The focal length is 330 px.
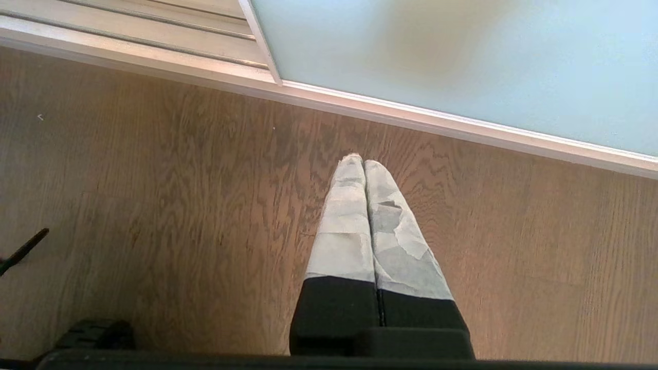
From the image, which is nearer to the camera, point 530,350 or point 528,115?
point 528,115

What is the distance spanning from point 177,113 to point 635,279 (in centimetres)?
83.9

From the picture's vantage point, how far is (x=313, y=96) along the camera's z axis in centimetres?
51.1

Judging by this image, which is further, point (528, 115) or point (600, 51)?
point (528, 115)

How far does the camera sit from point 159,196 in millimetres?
560

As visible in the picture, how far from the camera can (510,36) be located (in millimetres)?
277

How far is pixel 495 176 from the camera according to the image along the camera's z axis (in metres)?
0.564

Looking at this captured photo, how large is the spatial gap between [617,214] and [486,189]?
0.767 feet

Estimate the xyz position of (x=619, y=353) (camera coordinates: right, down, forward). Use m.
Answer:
(0.504, 0.288, 0.571)

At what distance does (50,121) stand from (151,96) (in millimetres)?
175

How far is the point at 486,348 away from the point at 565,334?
0.141 metres

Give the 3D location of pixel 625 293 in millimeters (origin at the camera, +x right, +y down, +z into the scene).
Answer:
(514, 185, 570)

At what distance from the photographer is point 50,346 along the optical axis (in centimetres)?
55.7

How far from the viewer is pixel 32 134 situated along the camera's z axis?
1.827 feet

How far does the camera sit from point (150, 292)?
1.831 ft

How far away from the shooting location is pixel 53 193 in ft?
1.827

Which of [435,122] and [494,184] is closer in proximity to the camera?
[435,122]

